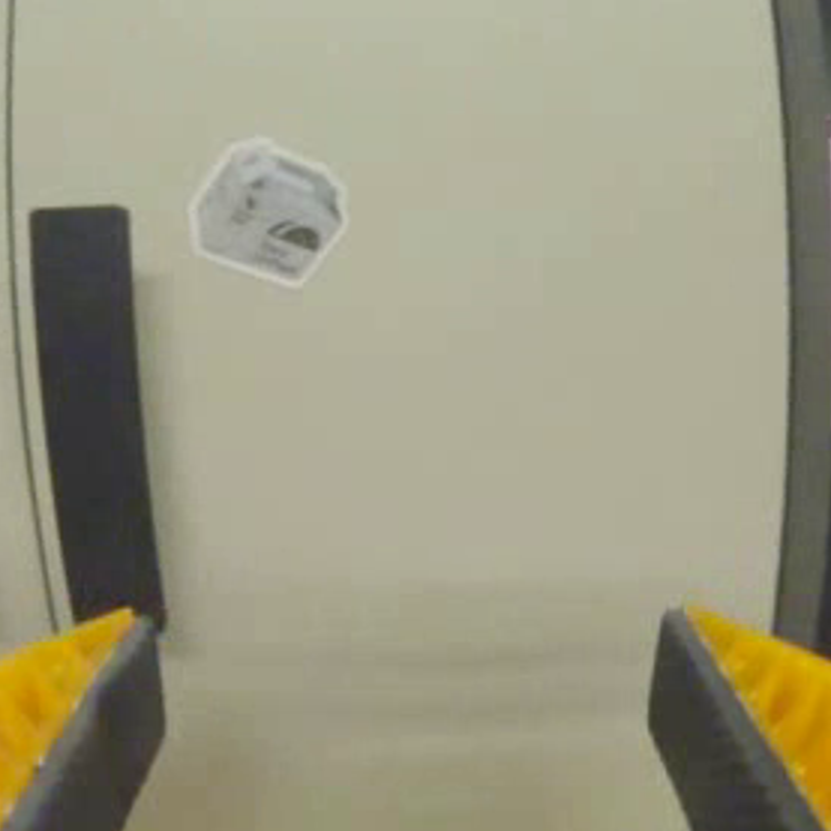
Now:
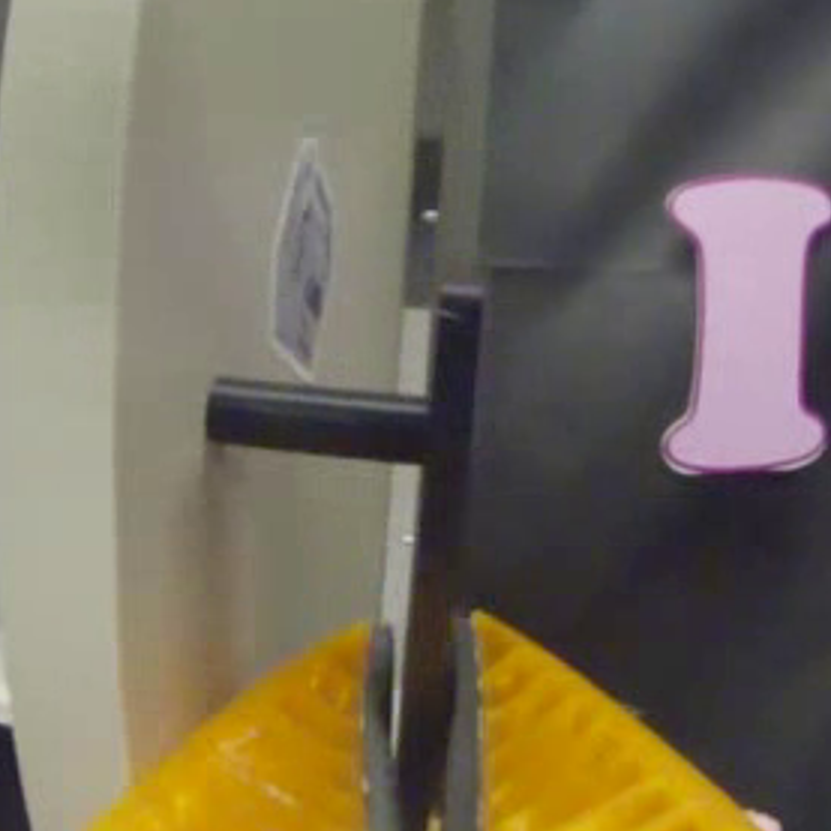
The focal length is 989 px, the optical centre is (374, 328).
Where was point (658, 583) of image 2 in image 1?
hidden
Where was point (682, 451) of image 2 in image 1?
hidden
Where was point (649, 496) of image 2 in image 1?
hidden
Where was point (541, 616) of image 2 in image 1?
hidden
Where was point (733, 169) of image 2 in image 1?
hidden
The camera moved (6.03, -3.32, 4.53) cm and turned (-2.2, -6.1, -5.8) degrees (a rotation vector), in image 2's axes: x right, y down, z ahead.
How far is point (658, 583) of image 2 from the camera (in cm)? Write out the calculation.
In image 1: hidden, so can't triangulate
Depth by eye ≈ 57.5 cm
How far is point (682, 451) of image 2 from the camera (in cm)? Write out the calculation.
In image 1: hidden, so can't triangulate
Depth by eye ≈ 55.5 cm
